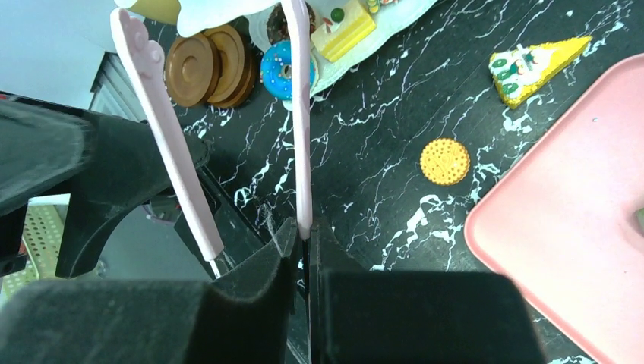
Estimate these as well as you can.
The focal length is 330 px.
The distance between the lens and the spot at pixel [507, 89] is 28.0 cm.
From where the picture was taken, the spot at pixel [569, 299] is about 29.5 cm away.
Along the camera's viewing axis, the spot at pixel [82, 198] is 18.5 cm out.
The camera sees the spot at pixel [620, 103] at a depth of 27.0 cm.
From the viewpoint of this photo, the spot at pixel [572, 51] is 26.2 cm away.
